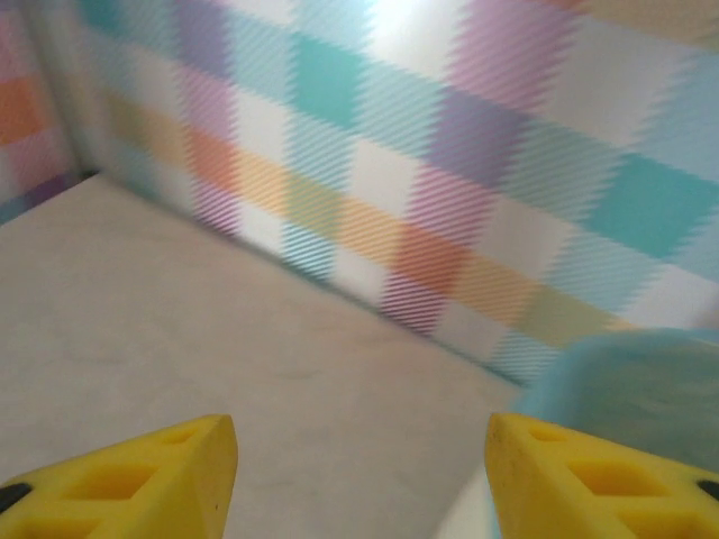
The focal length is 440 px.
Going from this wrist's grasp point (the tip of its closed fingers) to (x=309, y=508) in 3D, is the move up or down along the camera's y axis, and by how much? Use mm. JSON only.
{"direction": "down", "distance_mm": 216}

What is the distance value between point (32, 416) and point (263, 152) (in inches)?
16.28

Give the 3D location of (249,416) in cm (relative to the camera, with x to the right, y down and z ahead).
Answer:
(-12.4, 17.3, 52.4)

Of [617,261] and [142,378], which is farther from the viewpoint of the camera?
[142,378]

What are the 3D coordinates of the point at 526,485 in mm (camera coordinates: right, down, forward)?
(29, 36, 73)

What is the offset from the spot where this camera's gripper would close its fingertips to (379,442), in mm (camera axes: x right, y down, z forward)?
(28, 169, 431)

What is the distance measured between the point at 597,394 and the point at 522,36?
29.2 centimetres

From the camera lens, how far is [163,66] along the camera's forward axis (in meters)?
0.583

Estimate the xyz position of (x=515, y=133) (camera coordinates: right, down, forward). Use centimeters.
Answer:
(15.4, -13.3, 42.2)

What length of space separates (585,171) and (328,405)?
1.265ft

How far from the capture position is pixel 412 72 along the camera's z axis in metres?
0.432

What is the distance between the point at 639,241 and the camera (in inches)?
16.82

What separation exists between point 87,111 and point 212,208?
10.43 inches

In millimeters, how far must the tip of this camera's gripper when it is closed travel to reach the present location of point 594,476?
44

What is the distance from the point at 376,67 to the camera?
0.446 metres

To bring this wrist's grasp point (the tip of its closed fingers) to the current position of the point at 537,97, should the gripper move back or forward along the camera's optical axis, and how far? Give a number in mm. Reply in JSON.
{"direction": "forward", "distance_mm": 300}

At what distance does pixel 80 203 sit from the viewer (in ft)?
2.376

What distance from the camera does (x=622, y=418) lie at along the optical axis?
352mm

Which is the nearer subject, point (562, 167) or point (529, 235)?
point (562, 167)

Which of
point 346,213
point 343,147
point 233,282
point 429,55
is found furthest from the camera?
point 233,282

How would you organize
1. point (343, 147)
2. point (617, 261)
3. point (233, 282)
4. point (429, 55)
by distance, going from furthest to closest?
point (233, 282) > point (343, 147) > point (617, 261) > point (429, 55)

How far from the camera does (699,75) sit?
0.331 m

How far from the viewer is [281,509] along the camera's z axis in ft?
1.510

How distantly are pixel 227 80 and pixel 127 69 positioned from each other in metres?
0.183

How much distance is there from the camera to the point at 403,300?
0.637 m

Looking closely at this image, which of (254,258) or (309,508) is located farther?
(254,258)

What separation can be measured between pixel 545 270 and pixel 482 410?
204 mm
